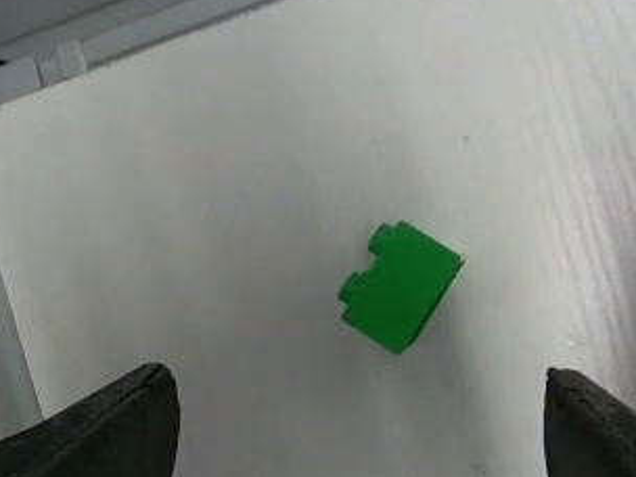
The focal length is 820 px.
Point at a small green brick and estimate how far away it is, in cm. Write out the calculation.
Pixel: (390, 302)
Opposite edges: (366, 333), (425, 237)
Size in pixels = √((425 − 366)² + (333 − 237)²) = 113 px
Physical size ≈ 3.0 cm
Distance from the camera = focal length × physical size / size in pixels = 820 × 3.0 / 113 = 21.8 cm
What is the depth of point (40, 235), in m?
0.27
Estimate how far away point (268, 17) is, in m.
0.26
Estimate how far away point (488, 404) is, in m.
0.25
